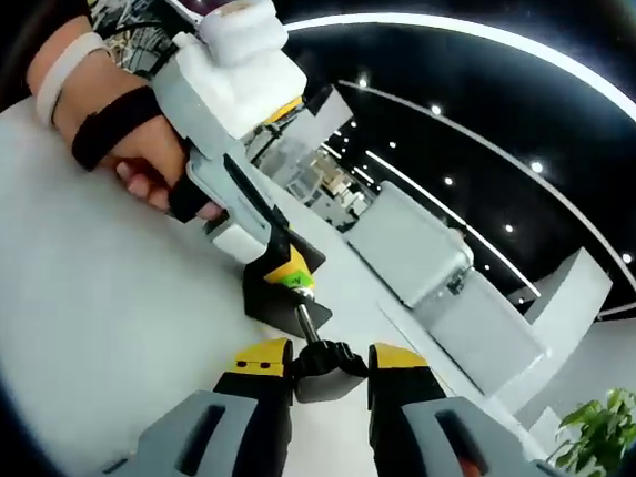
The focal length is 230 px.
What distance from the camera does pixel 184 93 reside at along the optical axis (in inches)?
3.14

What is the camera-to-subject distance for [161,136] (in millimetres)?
91

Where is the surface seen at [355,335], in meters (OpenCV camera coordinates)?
(0.041, 0.110, 0.248)

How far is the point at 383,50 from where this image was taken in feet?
8.34

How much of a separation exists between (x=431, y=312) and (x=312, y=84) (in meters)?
1.79

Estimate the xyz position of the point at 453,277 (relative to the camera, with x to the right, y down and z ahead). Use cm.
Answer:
(45.7, 13.9, 70.2)

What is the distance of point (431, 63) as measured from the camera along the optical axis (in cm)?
214.5

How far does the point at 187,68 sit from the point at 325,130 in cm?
483.3

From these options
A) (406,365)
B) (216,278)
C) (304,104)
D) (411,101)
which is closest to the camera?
(406,365)

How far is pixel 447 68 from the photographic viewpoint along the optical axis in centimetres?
199.7

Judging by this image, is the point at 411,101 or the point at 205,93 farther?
the point at 411,101

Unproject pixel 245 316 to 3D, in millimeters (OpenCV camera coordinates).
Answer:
(-47, 51, 142)

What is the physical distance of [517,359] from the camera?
1.389 feet

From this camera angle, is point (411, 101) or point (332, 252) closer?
point (332, 252)

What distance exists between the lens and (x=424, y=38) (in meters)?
1.84

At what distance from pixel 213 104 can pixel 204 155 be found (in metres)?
0.03

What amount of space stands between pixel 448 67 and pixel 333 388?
324.8cm

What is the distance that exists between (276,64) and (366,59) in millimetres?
4110

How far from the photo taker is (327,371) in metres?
0.09

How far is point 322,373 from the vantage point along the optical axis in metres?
0.09

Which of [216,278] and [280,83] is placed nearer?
[280,83]

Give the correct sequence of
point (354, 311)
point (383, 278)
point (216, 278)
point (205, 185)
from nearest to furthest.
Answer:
point (205, 185)
point (216, 278)
point (354, 311)
point (383, 278)

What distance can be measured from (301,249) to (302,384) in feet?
0.34
